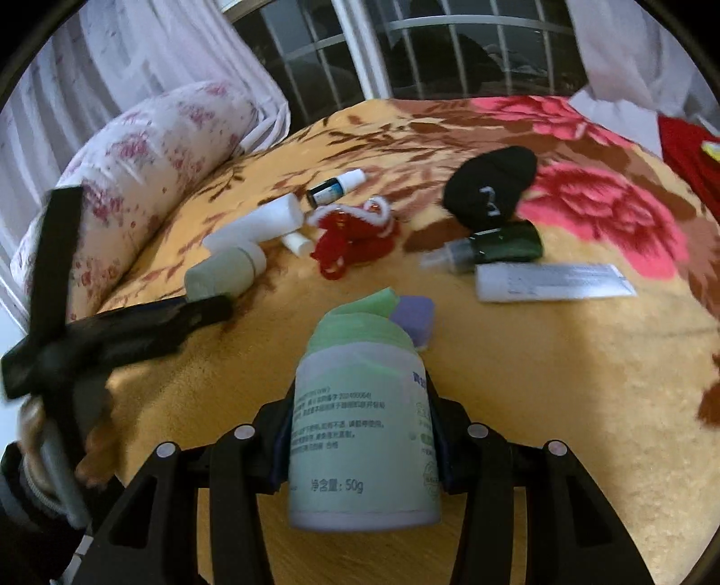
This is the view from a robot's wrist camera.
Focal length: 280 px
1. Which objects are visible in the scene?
Container, bottles, white tube, black cap-like item, red item, pillow, blanket, curtains, gripper
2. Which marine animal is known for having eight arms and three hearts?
The octopus
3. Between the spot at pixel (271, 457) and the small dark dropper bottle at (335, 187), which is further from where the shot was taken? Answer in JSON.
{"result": "small dark dropper bottle at (335, 187)"}
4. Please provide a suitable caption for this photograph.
A black gripper holds a pale green container above a flowered blanket strewn with small items.
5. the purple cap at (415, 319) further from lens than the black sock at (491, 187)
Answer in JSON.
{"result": false}
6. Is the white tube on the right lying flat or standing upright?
The white tube is lying flat on its side.
